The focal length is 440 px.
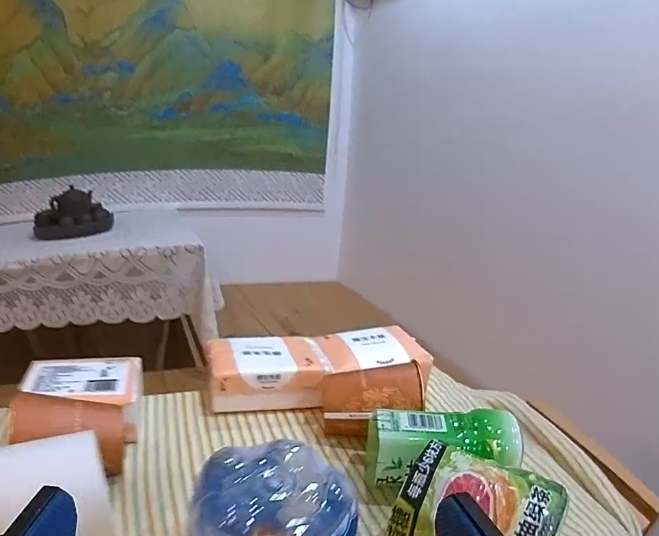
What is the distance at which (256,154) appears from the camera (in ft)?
5.681

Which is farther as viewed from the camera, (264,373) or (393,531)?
(264,373)

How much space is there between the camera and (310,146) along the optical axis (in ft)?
5.966

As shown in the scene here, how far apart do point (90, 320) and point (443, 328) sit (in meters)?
1.036

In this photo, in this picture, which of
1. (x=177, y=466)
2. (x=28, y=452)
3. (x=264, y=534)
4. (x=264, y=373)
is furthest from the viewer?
(x=264, y=373)

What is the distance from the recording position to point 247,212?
5.830 ft

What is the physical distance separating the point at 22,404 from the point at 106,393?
7.9cm

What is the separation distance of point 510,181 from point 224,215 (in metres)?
1.110

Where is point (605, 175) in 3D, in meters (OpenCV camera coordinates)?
(0.617, -0.236, 0.825)

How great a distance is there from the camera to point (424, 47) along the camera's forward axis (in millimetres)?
1362

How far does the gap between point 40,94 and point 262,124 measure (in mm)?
885

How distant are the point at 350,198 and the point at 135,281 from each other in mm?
1127

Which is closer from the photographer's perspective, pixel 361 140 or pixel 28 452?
pixel 28 452

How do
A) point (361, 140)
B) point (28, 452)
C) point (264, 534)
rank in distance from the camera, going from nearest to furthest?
point (264, 534) → point (28, 452) → point (361, 140)

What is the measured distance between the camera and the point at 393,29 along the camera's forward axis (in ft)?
4.928

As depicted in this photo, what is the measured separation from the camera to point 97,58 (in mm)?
1363

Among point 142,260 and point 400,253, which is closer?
point 142,260

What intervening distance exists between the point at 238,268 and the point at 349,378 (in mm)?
1507

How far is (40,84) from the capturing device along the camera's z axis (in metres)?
1.288

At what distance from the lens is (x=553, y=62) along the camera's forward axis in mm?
910

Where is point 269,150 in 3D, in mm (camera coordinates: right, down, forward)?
(-229, -487, 1752)

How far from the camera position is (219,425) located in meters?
0.371

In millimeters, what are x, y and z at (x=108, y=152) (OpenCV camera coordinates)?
(-807, -475, 1483)
